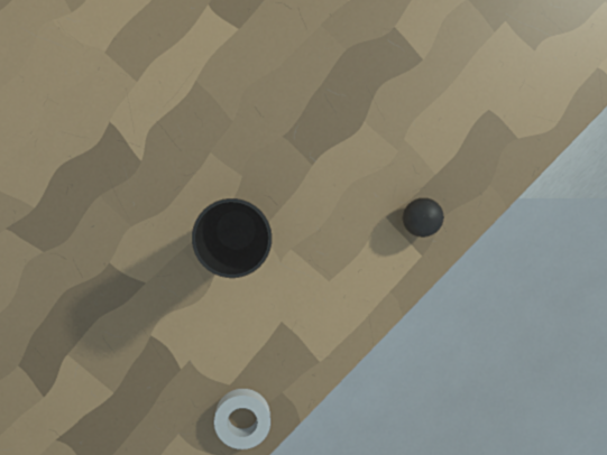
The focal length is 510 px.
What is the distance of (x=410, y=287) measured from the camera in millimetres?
541

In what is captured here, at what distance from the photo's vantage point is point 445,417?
2.990 ft

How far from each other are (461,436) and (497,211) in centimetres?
47.2

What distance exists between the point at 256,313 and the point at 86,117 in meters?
0.262

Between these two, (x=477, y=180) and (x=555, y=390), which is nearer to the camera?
(x=477, y=180)

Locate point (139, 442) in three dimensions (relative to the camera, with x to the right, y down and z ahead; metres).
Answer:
(-0.176, 0.231, 0.521)

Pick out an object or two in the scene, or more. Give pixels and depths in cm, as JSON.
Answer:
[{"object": "ball", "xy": [423, 217], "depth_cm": 49.8}, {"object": "cup", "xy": [231, 238], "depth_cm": 51.5}]

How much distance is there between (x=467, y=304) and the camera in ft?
3.842

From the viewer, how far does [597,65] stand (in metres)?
0.547

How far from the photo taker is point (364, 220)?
20.94 inches

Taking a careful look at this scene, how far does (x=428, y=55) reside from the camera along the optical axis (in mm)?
529

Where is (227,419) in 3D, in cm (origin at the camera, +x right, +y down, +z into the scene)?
(-7.9, 20.0, 51.0)

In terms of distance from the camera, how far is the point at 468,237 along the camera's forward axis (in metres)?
0.544

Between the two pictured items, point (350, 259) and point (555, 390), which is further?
point (555, 390)

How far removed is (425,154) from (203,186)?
23.0 centimetres

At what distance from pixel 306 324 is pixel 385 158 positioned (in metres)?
0.190

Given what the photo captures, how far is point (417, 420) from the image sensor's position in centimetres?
96.8
